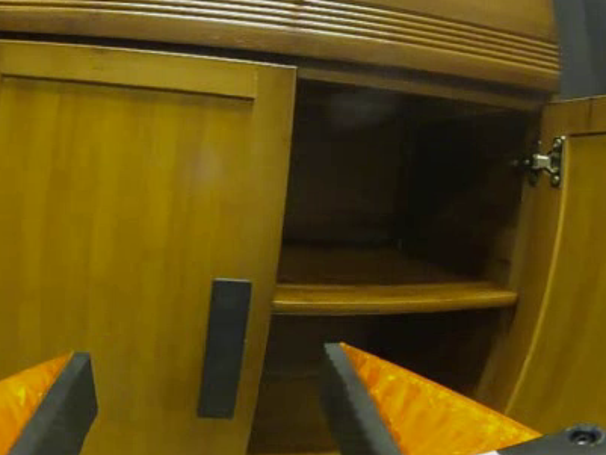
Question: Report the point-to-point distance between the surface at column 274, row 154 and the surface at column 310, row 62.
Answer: Approx. 95 millimetres

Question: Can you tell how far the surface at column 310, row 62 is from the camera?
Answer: Approx. 385 millimetres

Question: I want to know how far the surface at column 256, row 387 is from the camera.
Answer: Approx. 422 millimetres

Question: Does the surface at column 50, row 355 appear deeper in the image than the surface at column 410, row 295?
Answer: No

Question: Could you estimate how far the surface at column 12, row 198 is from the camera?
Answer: Approx. 335 millimetres

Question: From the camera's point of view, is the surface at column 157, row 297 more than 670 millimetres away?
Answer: No

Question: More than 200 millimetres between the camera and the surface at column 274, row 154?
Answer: Yes

